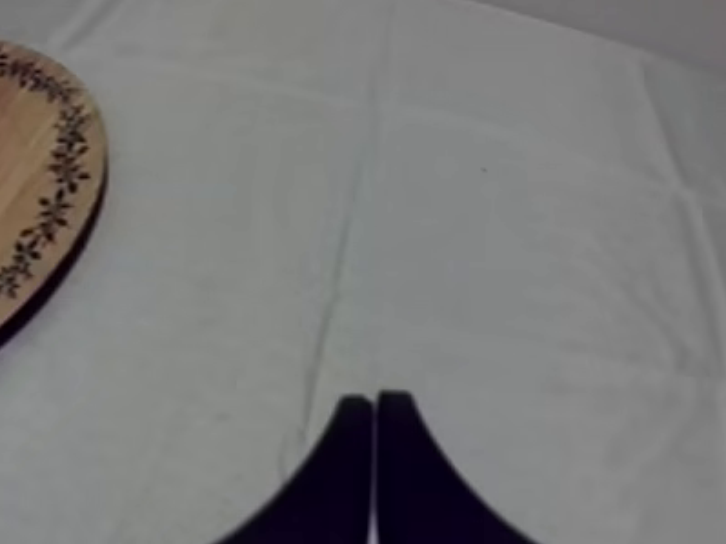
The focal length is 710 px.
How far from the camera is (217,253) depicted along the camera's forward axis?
348 millimetres

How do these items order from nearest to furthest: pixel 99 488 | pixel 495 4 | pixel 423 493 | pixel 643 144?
pixel 423 493 < pixel 99 488 < pixel 643 144 < pixel 495 4

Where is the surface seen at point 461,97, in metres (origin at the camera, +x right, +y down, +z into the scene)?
(0.069, -0.123, 0.485)

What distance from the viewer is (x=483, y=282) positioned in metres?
0.368

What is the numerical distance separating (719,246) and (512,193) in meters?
0.150

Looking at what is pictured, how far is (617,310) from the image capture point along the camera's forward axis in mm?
374

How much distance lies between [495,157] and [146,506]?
30.2cm

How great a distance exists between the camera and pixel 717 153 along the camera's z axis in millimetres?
509

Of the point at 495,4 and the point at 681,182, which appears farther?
the point at 495,4

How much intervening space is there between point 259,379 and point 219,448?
0.126 ft

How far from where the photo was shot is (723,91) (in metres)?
0.581

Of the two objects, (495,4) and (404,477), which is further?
(495,4)

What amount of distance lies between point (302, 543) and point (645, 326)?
1.121ft

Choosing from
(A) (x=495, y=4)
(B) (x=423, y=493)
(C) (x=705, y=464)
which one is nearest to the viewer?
(B) (x=423, y=493)

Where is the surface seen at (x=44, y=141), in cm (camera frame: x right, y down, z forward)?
(-18.3, -7.4, 37.1)

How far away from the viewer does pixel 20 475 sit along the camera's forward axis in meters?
0.251

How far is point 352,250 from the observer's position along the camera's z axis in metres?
0.367

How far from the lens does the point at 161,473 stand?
266mm

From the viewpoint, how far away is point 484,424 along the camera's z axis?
0.310 meters

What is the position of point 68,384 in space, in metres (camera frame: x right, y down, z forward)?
(-0.127, 0.049, 0.283)

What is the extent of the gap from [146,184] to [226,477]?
17.7cm

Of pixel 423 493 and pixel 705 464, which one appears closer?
pixel 423 493

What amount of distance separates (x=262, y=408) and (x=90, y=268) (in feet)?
0.375
